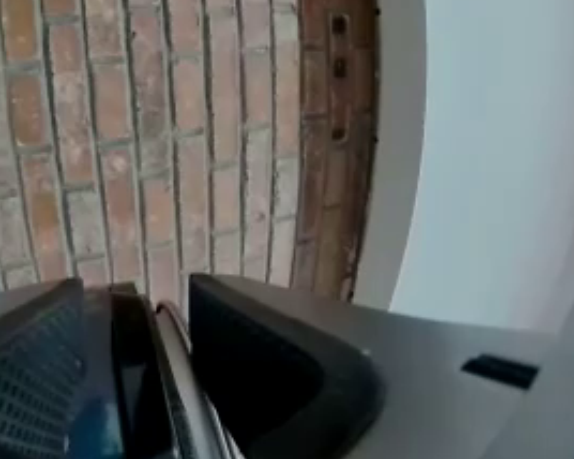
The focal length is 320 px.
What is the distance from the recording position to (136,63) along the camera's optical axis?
14.17 inches

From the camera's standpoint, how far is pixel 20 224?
1.197 ft

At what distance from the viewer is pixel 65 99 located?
326 millimetres

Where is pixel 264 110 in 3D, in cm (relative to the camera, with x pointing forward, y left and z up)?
(50.7, 2.7, 18.5)

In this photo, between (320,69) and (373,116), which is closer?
(320,69)

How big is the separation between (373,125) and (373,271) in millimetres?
280

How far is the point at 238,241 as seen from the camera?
591 millimetres

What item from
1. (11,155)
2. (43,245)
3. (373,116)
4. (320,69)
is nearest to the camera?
(11,155)

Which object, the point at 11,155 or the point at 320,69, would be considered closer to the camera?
the point at 11,155

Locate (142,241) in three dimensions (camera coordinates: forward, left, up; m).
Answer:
(0.487, 0.218, -0.028)

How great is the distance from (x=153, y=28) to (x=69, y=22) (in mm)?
118

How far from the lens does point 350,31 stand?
543mm

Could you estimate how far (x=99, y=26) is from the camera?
31.0cm

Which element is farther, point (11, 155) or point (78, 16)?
point (11, 155)

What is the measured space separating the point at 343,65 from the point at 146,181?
15.74 inches

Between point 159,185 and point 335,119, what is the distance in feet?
1.104

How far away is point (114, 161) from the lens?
40.4 cm

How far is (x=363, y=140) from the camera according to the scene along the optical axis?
0.657 metres

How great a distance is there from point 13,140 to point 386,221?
2.093 feet

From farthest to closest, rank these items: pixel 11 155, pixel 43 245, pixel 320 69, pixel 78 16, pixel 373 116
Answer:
pixel 373 116, pixel 320 69, pixel 43 245, pixel 11 155, pixel 78 16

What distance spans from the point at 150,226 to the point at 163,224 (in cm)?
2.1

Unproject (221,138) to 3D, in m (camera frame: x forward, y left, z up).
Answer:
(0.484, 0.094, 0.136)

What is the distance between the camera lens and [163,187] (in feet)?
1.528
